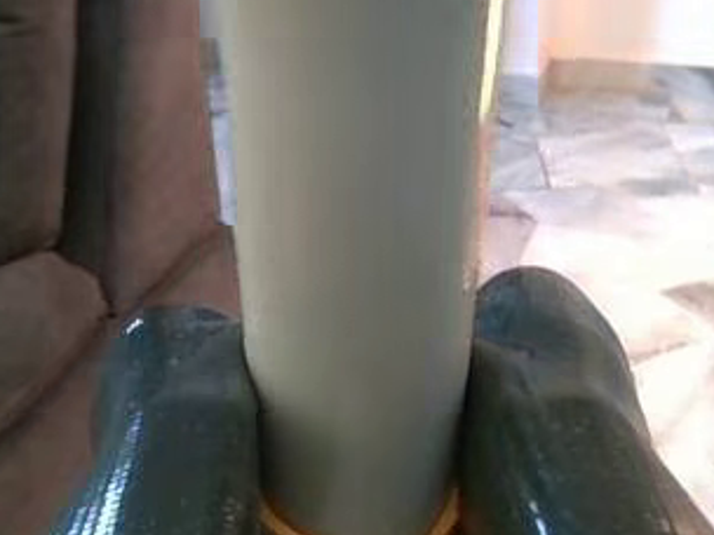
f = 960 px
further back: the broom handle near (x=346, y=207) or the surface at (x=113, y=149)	the surface at (x=113, y=149)
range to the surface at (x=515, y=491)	71 mm
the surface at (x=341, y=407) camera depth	79 mm
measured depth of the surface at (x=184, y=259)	851 mm
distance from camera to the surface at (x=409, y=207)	71 mm
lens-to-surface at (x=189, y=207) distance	849 mm
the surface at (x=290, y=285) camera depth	75 mm
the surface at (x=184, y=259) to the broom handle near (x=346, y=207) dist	796 mm
